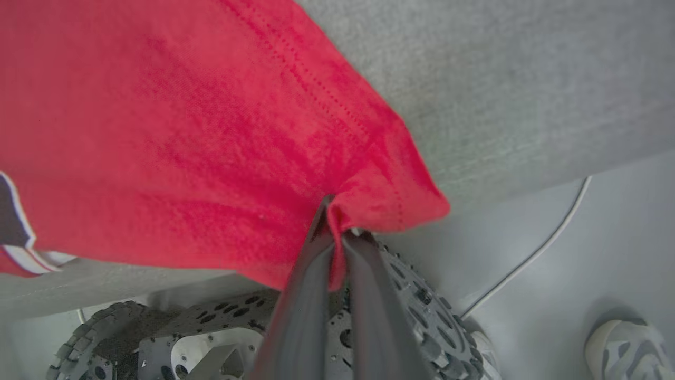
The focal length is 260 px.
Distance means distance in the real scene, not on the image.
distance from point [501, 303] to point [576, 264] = 3 inches.
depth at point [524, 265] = 9 inches.
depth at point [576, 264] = 9 inches.
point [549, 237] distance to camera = 9 inches.
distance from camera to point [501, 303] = 10 inches.
